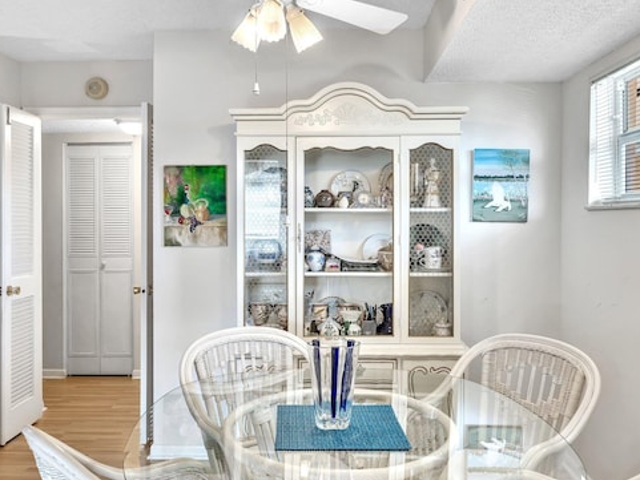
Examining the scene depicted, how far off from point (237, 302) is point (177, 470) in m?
1.73

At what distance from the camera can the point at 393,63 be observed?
3448mm

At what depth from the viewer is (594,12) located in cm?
229

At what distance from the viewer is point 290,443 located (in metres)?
1.62

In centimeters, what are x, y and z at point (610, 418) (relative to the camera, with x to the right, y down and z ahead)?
(139, 86, 276)

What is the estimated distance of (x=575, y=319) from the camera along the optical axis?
3.18 meters

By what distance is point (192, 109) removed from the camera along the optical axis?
11.4ft

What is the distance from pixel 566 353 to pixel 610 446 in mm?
846

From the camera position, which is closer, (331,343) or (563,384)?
(331,343)

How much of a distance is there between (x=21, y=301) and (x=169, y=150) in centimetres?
148

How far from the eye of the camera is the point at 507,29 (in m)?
2.50

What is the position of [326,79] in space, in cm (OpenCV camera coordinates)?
(4, -96, 346)

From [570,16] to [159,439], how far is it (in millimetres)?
2244

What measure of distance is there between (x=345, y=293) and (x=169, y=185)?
48.8 inches

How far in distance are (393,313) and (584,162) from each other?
4.27ft

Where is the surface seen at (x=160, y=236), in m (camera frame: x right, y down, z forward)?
(-0.96, -0.02, 3.50)

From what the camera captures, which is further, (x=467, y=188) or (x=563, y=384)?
(x=467, y=188)

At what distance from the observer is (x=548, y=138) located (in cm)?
340

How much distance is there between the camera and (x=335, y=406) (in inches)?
68.2

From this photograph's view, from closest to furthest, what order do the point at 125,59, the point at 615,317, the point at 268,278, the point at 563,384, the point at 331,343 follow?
the point at 331,343 → the point at 563,384 → the point at 615,317 → the point at 268,278 → the point at 125,59

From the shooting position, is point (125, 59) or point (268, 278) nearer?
point (268, 278)

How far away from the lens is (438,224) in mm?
3185

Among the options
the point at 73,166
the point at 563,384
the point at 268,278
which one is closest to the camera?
the point at 563,384
